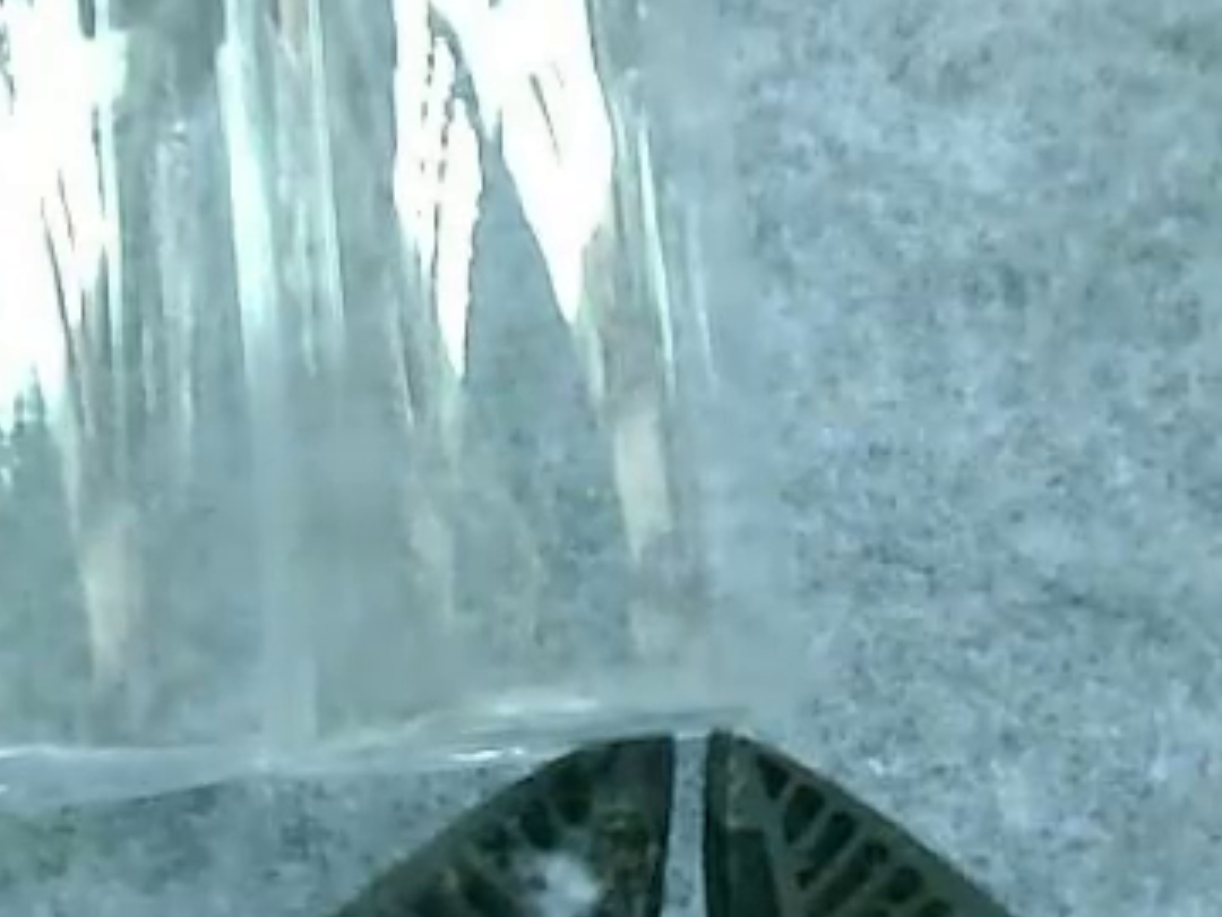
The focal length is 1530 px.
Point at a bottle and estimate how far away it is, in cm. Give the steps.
Location: (524, 541)
Edge pixels: (243, 225), (730, 179)
Size in the image = sqrt((730 - 243)**2 + (225 - 179)**2) = 489 px
True size ~ 4.7 cm
Distance = focal length * true size / size in the image = 1530 * 4.7 / 489 = 14.7 cm
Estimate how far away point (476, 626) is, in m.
0.142
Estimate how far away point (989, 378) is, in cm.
14.1
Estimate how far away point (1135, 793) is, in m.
0.135
